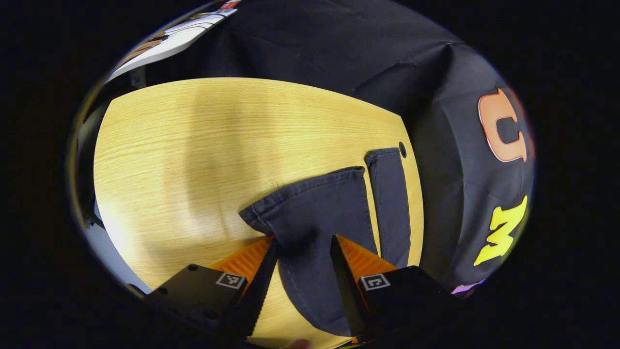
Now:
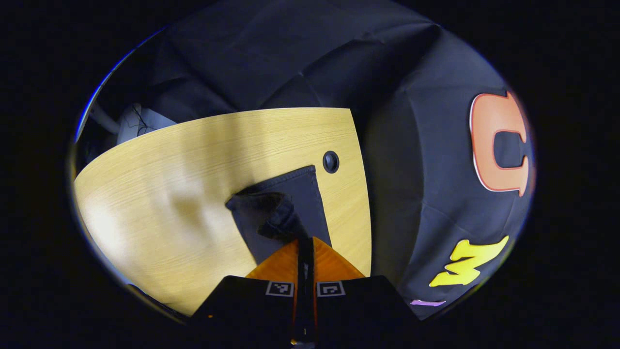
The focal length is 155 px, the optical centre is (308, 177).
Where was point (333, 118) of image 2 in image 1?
[394, 120]
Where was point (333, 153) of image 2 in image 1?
[402, 144]
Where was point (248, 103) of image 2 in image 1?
hidden
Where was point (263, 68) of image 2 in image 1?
[328, 79]
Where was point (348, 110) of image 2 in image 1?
[400, 117]
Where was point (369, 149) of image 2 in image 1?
[418, 146]
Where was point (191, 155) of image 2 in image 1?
[333, 114]
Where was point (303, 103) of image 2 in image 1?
hidden
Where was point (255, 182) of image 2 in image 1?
[374, 149]
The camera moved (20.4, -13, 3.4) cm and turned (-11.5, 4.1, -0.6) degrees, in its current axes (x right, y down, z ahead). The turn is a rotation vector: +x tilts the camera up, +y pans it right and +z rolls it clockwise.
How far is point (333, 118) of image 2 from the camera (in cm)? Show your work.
Same point in image 1: (394, 120)
Lens distortion: too large to triangulate
Depth by eye ~ 37.0 cm
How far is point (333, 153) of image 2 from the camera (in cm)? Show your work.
Same point in image 1: (402, 144)
Lens distortion: too large to triangulate
Depth by eye ~ 36.5 cm
